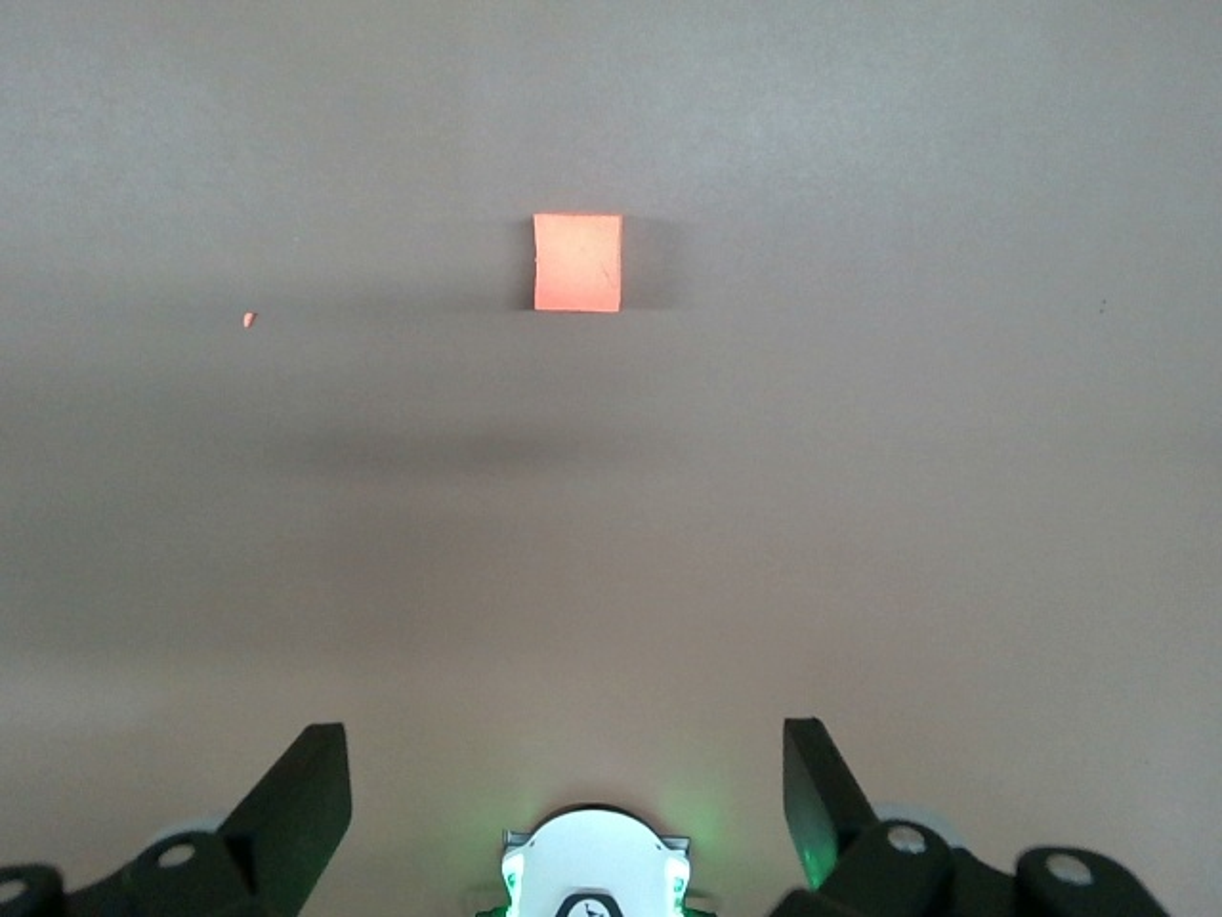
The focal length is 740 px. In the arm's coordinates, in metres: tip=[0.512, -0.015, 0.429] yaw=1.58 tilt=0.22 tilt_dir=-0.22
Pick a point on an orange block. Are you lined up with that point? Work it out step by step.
Orange block: pixel (575, 243)
Spot straight below the gripper: (624, 355)
Offset right in the image ~ -0.032 m
Offset up in the image ~ 0.084 m
Image right, in the arm's axes = (cos(yaw), sin(yaw)) = (cos(1.58), sin(1.58)) = (-0.009, 1.000)
Image up, in the arm's axes = (-sin(yaw), cos(yaw)) = (-1.000, -0.009)
Move = offset right * image right + offset up * image up = -0.032 * (-0.009, 1.000) + 0.084 * (-1.000, -0.009) = (-0.084, -0.033) m
Target = tip + move = (0.512, -0.015) + (-0.084, -0.033) = (0.428, -0.048) m
Length of the move = sqrt((-0.084)**2 + (-0.033)**2) = 0.090 m
Lined up (within 0.02 m)? 0.090 >= 0.02, so no
